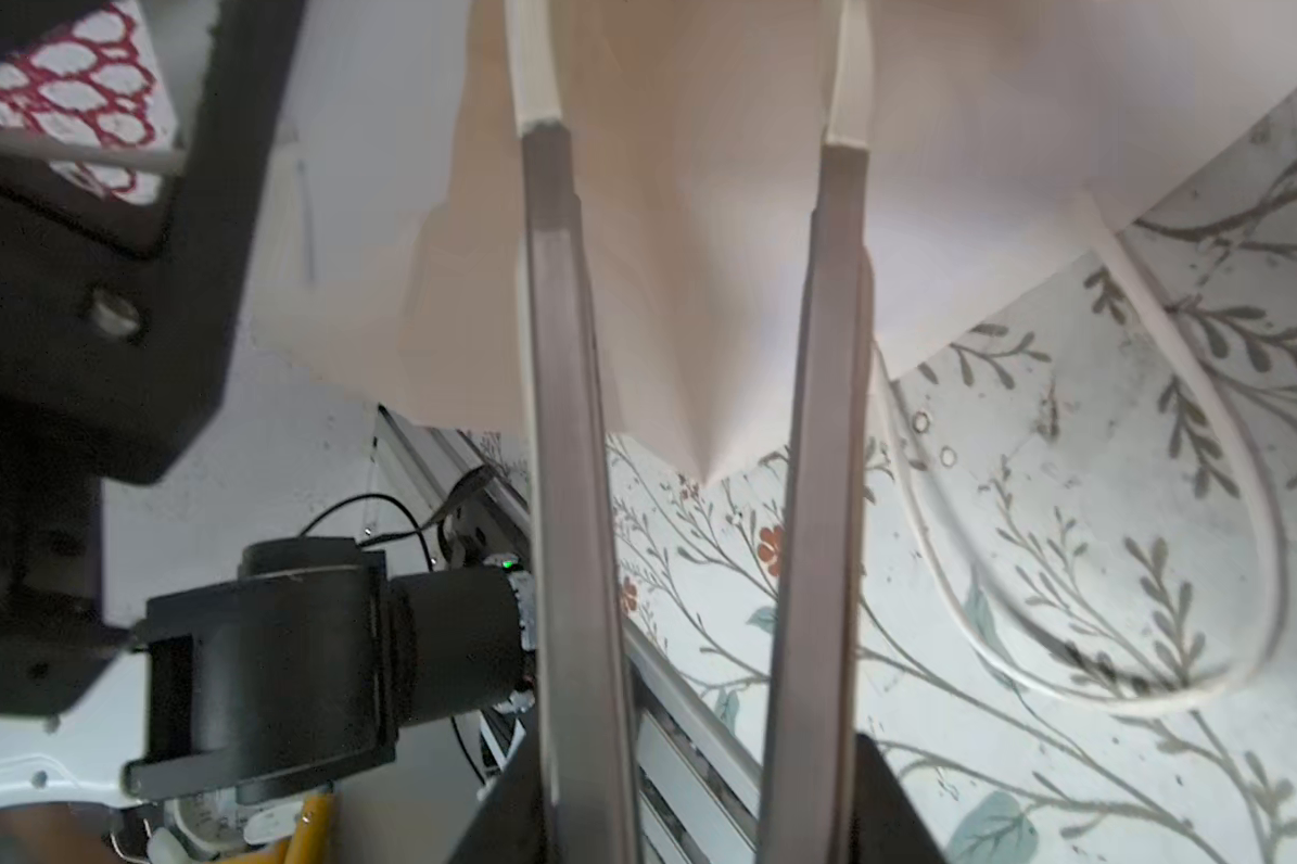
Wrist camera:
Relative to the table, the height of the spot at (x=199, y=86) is 165 mm.
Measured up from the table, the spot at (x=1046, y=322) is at 0 mm.
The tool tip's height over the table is 112 mm.
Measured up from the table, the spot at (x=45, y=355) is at 181 mm.
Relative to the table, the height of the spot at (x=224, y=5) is 164 mm.
